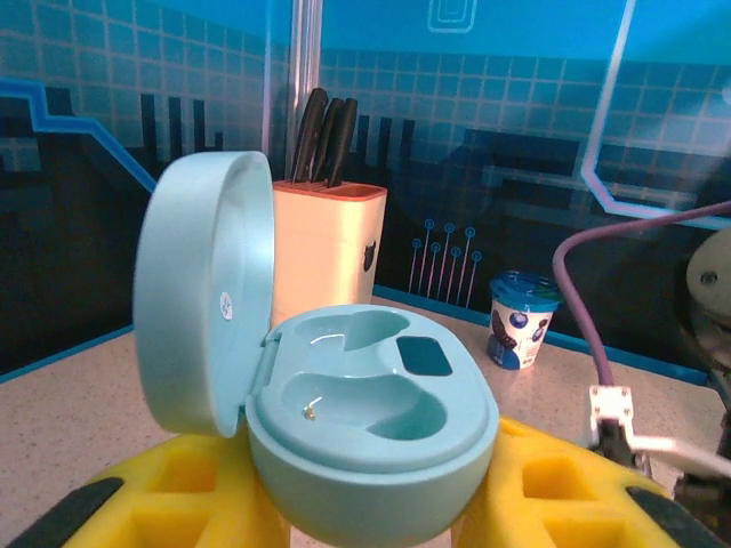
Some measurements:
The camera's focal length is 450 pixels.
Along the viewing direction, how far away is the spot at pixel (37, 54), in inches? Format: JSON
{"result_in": 17.7}
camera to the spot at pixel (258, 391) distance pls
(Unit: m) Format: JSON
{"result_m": 0.068}
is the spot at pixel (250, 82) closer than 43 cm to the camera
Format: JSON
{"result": false}
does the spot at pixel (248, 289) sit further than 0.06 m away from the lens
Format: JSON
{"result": true}
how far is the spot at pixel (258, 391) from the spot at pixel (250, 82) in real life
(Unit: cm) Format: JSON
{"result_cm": 75.0}
